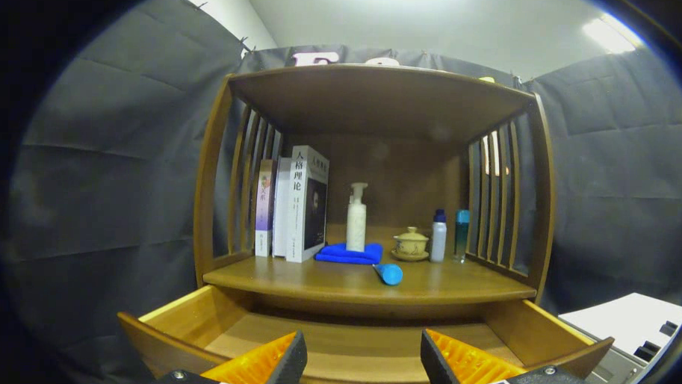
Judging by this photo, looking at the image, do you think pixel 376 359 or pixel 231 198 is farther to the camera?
pixel 231 198

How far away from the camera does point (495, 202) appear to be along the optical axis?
1.717 ft

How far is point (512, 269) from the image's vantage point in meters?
0.350

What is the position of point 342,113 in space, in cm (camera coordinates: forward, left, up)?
(53.8, 0.0, 20.7)

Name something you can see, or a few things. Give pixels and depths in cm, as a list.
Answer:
- bench (325, 282): 33.9 cm
- pulled-out drawer (355, 353): 27.7 cm
- countertop (355, 285): 32.9 cm
- blue cloth (349, 254): 48.5 cm
- blue cylinder (389, 273): 32.7 cm

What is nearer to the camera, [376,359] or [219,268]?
[376,359]

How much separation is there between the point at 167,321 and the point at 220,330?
0.407ft

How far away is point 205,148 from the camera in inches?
13.24

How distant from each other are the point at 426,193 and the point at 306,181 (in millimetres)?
338

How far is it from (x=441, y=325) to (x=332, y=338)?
8.04 inches

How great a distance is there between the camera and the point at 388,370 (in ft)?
0.764

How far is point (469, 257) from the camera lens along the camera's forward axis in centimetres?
53.8

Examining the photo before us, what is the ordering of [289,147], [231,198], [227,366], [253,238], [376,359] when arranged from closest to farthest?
[227,366] → [376,359] → [231,198] → [253,238] → [289,147]

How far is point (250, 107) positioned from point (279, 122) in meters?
0.121

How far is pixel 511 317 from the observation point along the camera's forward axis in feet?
0.881

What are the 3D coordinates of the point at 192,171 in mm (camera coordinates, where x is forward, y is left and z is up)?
(910, 634, 128)

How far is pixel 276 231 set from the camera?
1.618ft

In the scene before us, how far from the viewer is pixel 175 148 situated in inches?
33.52
